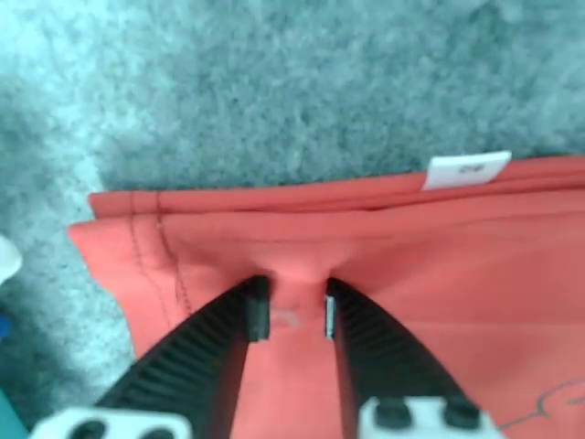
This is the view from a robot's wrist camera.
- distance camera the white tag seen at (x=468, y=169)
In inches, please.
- About 4.2 inches.
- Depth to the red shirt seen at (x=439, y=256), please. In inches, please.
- About 4.7 inches.
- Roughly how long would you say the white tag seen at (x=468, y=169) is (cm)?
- About 2.1 centimeters.
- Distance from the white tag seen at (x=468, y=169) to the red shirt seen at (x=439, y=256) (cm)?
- About 2.6 centimeters.
